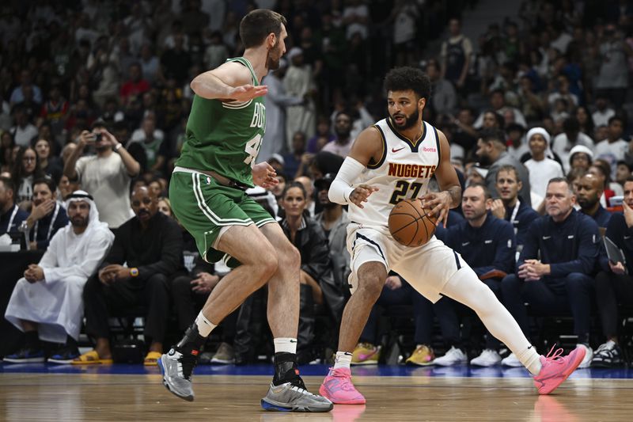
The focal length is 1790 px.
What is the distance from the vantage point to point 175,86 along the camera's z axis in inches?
1263

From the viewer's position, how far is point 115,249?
18.5 m

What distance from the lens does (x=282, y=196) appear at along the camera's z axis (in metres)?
19.4

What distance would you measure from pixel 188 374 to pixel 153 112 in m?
20.7

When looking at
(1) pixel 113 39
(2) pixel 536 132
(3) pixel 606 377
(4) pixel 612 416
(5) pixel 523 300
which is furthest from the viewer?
(1) pixel 113 39

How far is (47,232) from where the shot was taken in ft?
64.8

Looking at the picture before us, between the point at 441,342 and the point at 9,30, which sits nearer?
the point at 441,342

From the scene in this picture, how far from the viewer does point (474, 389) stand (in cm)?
1179

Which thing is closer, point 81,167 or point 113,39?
point 81,167

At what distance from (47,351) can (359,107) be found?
1170 cm

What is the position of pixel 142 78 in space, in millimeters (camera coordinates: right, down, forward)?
(-3289, -2502, 33884)

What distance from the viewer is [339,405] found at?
1017cm

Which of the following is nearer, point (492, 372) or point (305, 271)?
point (492, 372)

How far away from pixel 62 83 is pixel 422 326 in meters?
20.9

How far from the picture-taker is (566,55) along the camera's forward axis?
94.0 ft

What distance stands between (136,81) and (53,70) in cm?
388

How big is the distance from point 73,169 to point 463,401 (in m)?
10.8

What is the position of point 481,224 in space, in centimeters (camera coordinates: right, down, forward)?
(157, 13, 1701)

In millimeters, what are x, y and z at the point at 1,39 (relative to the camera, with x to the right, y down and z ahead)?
(-6986, -3804, 39644)

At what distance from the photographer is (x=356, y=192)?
10412 mm

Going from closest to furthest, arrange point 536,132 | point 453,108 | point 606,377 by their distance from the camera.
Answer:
point 606,377 → point 536,132 → point 453,108

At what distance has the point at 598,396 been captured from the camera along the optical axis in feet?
35.7

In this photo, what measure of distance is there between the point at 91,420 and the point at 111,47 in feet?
90.6
